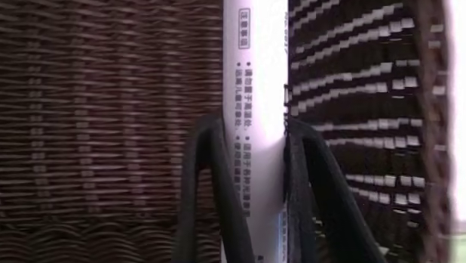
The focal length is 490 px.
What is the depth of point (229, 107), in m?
0.115
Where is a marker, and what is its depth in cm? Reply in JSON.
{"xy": [254, 47], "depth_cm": 11.1}
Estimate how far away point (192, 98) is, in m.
0.261
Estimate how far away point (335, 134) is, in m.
0.230
